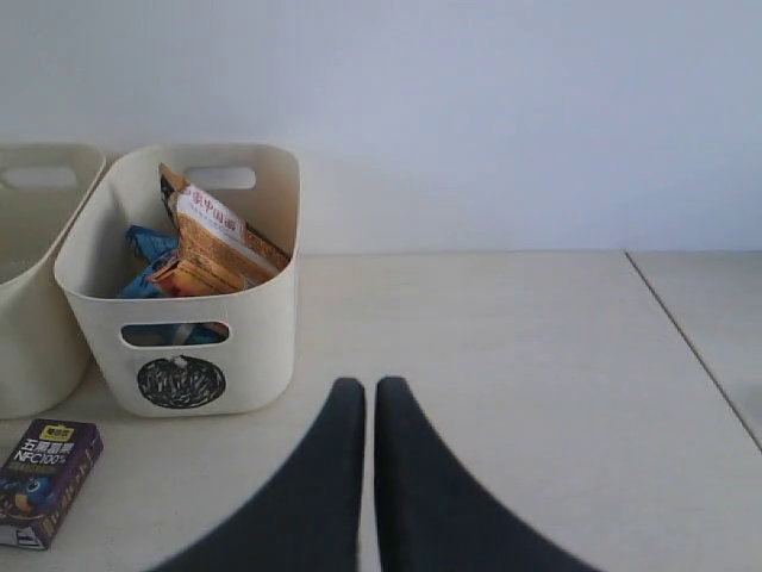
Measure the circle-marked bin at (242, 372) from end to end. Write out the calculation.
Real span ≈ 26.5 cm
Opposite edges: (177, 145), (177, 415)
Span in pixels = 415 − 145 = 270 px
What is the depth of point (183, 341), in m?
0.455
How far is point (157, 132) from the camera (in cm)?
59.6
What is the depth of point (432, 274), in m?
0.675
